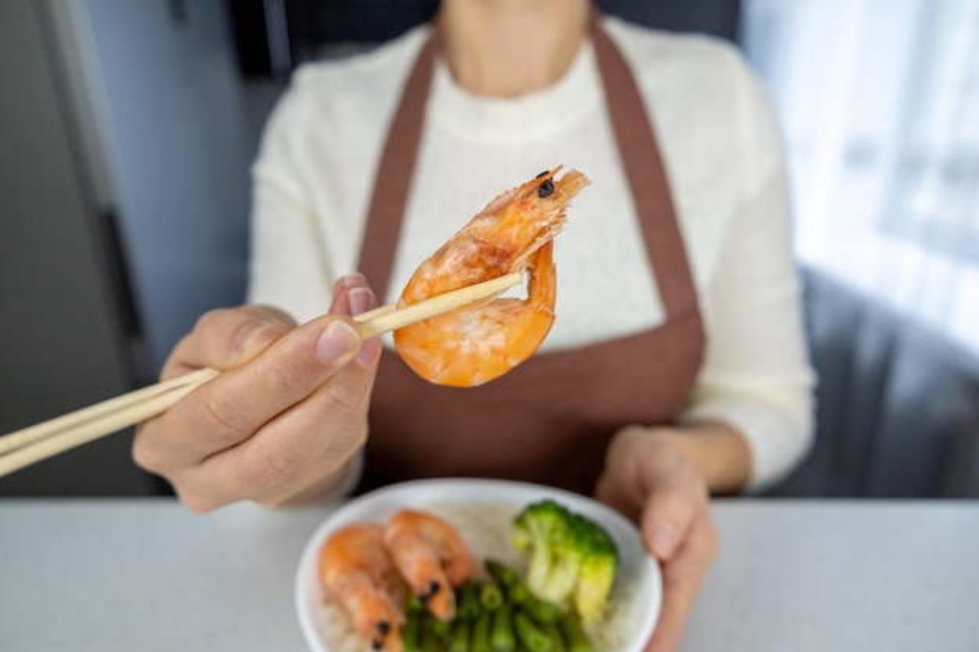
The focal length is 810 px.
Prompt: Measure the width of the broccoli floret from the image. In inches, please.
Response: about 2.0 in

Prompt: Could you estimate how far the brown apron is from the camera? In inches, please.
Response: about 23.8 in

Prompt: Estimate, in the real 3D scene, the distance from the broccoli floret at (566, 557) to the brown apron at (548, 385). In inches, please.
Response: about 7.8 in

